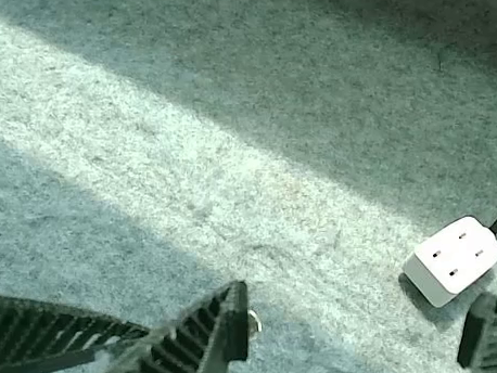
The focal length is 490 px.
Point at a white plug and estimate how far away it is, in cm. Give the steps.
Pixel: (461, 252)
Edges: (416, 286), (489, 230)
Size in the image = √((489 - 416)² + (286 - 230)²) = 92 px
Real size ≈ 4.7 cm
Depth = focal length × real size / size in the image = 490 × 4.7 / 92 = 25.0 cm
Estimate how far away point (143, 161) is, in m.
0.249
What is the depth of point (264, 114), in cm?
26.6
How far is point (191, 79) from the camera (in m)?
0.270
